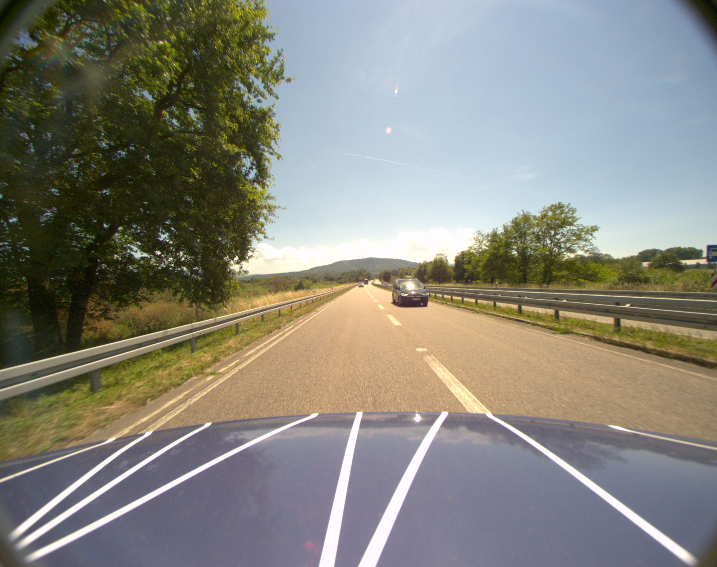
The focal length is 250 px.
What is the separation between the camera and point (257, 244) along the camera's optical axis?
1098cm

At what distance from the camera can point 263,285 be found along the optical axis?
5392cm

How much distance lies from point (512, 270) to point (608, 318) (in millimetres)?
42063

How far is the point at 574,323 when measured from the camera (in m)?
8.67

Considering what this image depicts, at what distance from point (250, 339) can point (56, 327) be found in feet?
28.4

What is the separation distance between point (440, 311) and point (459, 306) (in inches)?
75.1

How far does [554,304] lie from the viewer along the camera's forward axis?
9.11m

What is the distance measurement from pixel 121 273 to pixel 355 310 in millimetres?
10622

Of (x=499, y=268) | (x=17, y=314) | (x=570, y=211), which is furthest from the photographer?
(x=499, y=268)

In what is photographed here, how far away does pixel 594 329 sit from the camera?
299 inches

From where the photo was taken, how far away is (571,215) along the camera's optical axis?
37966mm

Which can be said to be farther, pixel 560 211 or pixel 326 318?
pixel 560 211

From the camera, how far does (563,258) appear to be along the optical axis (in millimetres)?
39124

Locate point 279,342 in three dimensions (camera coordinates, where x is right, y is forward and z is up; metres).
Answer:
(-2.31, 7.28, -1.62)

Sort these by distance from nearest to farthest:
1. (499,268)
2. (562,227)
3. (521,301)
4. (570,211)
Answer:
(521,301)
(562,227)
(570,211)
(499,268)

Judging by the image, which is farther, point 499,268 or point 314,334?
point 499,268

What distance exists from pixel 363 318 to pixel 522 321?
6338 millimetres

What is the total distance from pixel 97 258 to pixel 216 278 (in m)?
3.57

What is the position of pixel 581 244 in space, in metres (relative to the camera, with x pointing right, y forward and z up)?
(33.13, 37.63, 6.24)

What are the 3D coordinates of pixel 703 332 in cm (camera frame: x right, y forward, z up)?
(636, 466, -85)

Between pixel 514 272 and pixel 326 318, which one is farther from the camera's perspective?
pixel 514 272

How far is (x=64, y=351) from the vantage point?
970cm

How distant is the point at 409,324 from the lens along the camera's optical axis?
32.5ft
